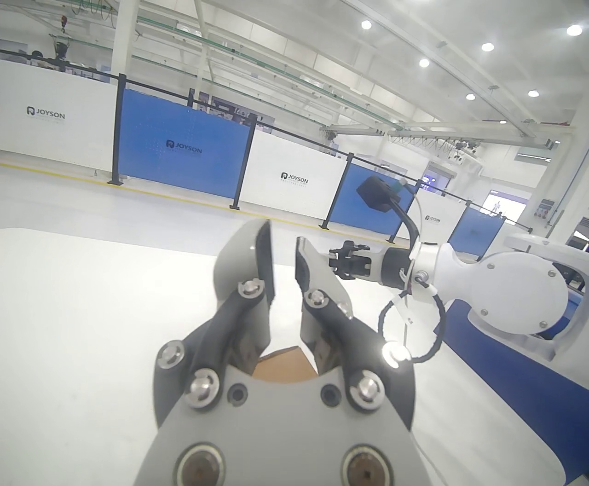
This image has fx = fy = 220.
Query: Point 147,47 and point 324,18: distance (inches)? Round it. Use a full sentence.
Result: The distance separating point 147,47 and point 324,18 is roughly 144 inches.
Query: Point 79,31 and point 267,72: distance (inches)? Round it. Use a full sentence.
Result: The distance separating point 79,31 and point 267,72 is roughly 154 inches.
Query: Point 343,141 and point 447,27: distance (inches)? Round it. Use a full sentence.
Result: The distance separating point 343,141 and point 447,27 is roughly 125 inches.
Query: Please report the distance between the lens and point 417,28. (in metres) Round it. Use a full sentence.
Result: The depth of point 417,28 is 3.52 metres.
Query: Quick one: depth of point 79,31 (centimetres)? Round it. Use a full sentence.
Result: From the viewpoint of this photo, point 79,31 is 369 centimetres away.
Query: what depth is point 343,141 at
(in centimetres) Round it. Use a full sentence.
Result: Measured from the camera, point 343,141 is 623 centimetres away.
